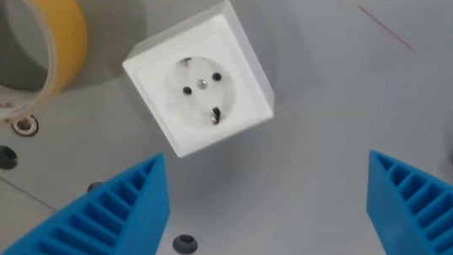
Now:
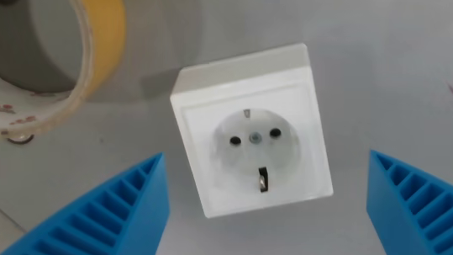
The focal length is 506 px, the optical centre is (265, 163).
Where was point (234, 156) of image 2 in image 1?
[189, 103]
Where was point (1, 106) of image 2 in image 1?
[3, 104]
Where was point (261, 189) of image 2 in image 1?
[213, 123]
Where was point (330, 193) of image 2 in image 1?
[270, 114]
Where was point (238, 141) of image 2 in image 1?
[189, 90]
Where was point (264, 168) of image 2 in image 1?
[216, 108]
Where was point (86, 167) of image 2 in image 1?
[85, 144]
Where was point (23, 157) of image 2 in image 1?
[35, 147]
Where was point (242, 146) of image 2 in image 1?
[193, 93]
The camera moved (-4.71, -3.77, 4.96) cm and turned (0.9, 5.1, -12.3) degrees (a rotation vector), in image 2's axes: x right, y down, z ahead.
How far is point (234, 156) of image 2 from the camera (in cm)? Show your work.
In image 1: (189, 103)
Lens distortion: small
Without the rotation = (189, 103) rotated by (-0.9, -5.1, 12.3) degrees = (157, 90)
Shift in x = 157 - 234 = -77 px
Pixels from centre = 157 - 265 = -108 px
Depth = (focal length · move right - pixels from centre · move ahead) / shift = (506 · (-4.71) - (-108) · 4.96) / (-77) = (-2383.26 - (-535.68)) / (-77) = -1847.58 / (-77) = 24.0 cm
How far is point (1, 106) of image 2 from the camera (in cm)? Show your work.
In image 1: (3, 104)
Lens distortion: small
Without the rotation = (3, 104) rotated by (-0.9, -5.1, 12.3) degrees = (-37, 47)
Shift in y = 47 - 106 = -59 px
Pixels from centre = 47 - 163 = -116 px
Depth = (focal length · move down - pixels from centre · move ahead) / shift = (506 · (-3.77) - (-116) · 4.96) / (-59) = (-1907.62 - (-575.36)) / (-59) = -1332.26 / (-59) = 22.6 cm
